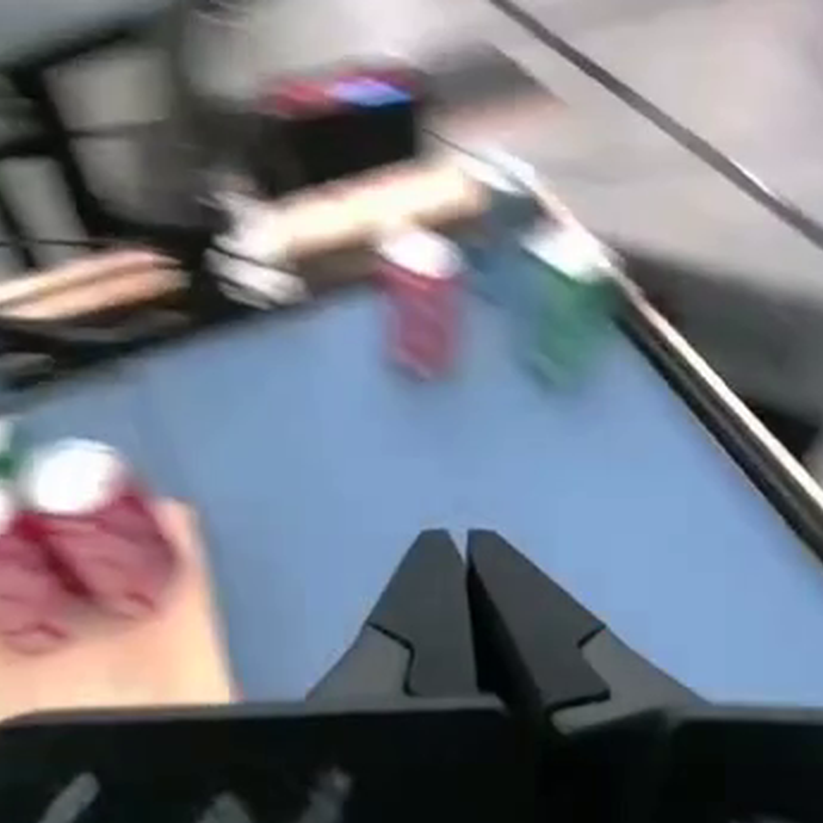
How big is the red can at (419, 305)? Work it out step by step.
Physical span ≈ 13.0 cm
Edge pixels: (419, 230), (419, 375)
Span in the image = 375 - 230 = 145 px
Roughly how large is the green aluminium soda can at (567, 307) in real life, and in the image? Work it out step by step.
Physical span ≈ 13.4 cm
Edge pixels: (563, 383), (573, 231)
Span in the image = √((573 - 563)² + (383 - 231)²) = 152 px
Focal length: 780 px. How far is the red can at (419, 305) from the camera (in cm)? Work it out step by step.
Depth = focal length × physical span / span in the image = 780 × 13.0 / 145 = 69.9 cm
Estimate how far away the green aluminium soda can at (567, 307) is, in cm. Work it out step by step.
Depth = focal length × physical span / span in the image = 780 × 13.4 / 152 = 68.8 cm
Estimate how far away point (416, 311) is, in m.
0.663
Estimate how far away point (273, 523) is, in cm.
62.2
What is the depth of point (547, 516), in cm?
60.7
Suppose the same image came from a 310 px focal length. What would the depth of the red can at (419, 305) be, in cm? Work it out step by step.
Depth = focal length × physical span / span in the image = 310 × 13.0 / 145 = 27.8 cm
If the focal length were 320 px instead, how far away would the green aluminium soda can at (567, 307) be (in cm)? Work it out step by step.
Depth = focal length × physical span / span in the image = 320 × 13.4 / 152 = 28.2 cm
